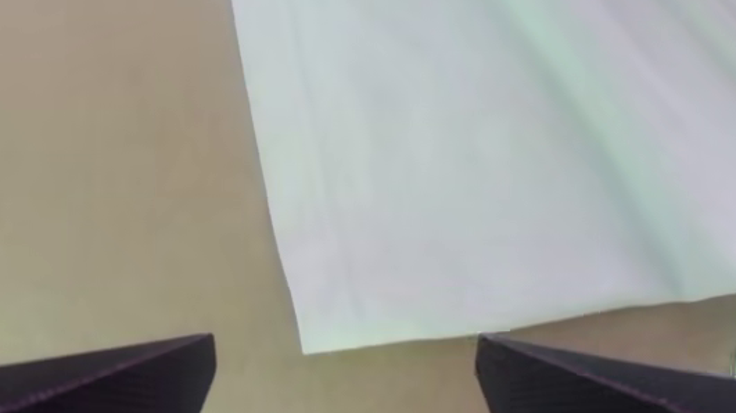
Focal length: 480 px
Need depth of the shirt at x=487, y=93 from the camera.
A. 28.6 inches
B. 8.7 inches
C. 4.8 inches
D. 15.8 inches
B
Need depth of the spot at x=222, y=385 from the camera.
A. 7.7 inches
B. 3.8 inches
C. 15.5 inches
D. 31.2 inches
A
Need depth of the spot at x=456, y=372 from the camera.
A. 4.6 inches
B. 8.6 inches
B
